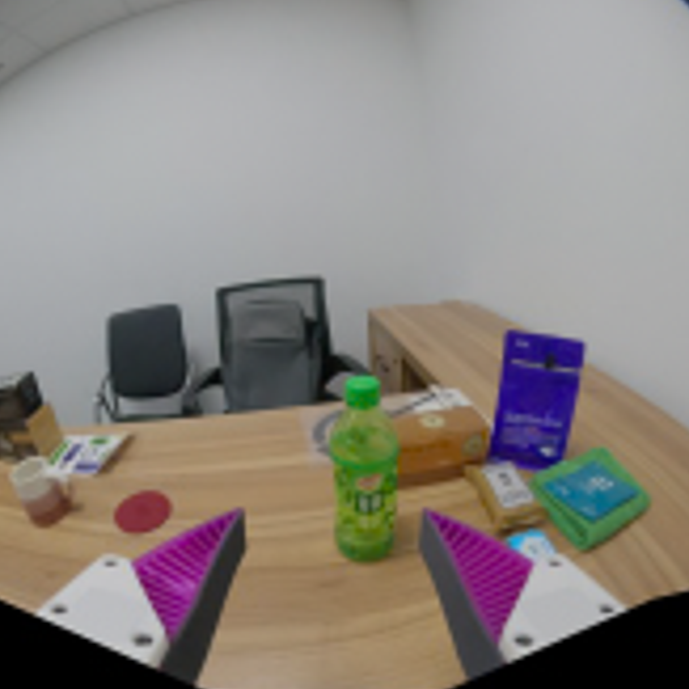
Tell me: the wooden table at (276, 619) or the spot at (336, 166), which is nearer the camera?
The wooden table at (276, 619).

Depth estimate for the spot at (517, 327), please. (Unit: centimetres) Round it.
Approx. 110 cm.

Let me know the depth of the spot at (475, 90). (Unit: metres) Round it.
Approx. 1.06 m.

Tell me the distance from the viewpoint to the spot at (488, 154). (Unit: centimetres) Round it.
Approx. 113 cm.

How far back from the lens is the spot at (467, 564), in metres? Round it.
Approx. 0.10 m.

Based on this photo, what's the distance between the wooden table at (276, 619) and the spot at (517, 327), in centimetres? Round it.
Approx. 108 cm.

